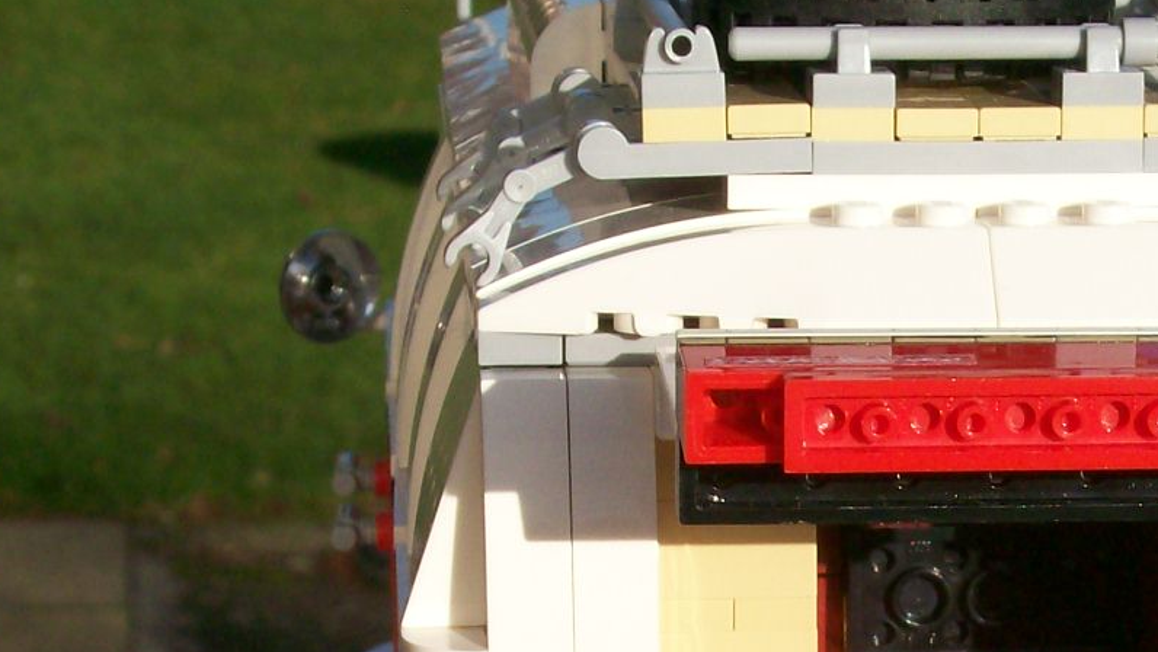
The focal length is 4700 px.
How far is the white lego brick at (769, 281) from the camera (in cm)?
44.7
